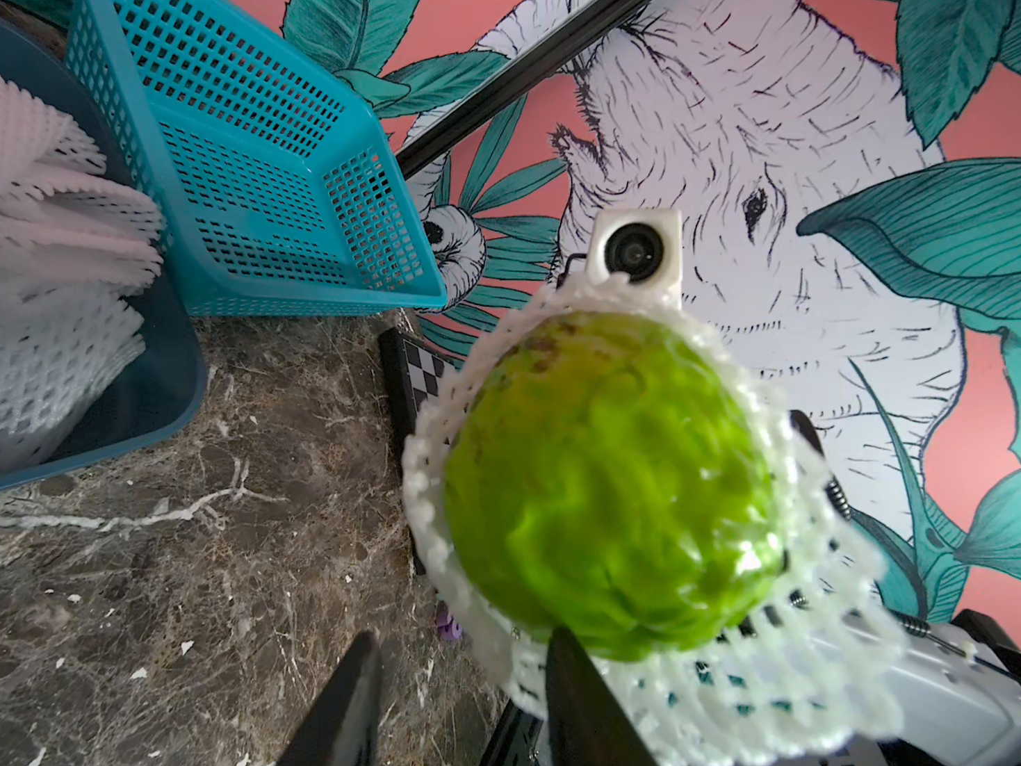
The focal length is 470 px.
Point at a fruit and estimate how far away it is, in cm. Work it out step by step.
Location: (614, 514)
Edge pixels: (497, 607), (726, 388)
Span in the image = sqrt((726 - 497)^2 + (607 - 388)^2) = 317 px
Physical span: about 5.9 cm
Depth = focal length * physical span / span in the image = 470 * 5.9 / 317 = 8.7 cm
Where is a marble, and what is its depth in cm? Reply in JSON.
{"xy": [76, 644], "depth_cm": 24.7}
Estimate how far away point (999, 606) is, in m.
0.528
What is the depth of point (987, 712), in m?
0.247
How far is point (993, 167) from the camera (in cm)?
49.9
